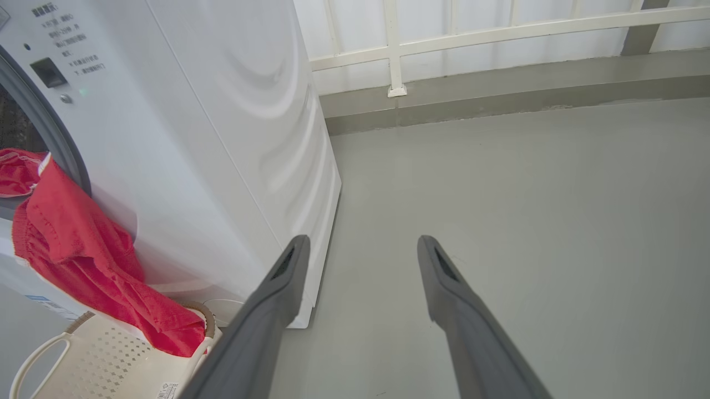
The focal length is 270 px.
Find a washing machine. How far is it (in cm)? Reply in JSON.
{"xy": [158, 89], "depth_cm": 21.3}
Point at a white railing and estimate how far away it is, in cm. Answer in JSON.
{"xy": [637, 17], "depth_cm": 75.6}
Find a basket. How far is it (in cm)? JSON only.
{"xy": [109, 366], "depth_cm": 45.5}
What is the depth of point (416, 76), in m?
1.09
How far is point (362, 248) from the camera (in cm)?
59.8
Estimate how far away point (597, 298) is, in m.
0.42
